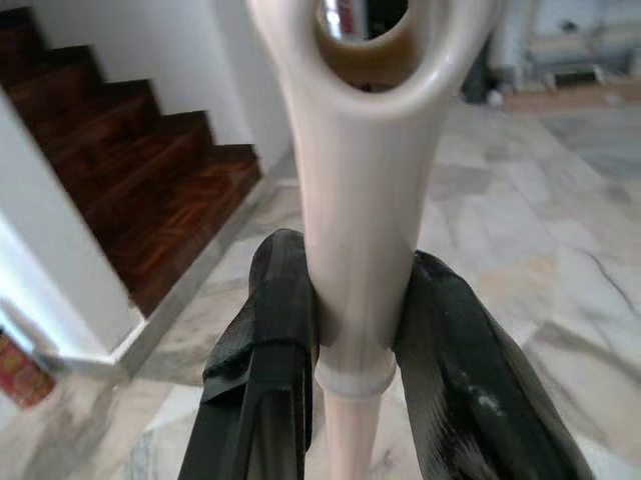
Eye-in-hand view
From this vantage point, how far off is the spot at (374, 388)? ~105 millimetres
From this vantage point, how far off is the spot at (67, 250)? ~931 millimetres
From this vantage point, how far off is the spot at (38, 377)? ~1075 millimetres
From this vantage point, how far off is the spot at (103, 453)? ~933 millimetres
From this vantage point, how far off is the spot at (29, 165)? ~864 millimetres
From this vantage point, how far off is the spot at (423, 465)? ~73 millimetres
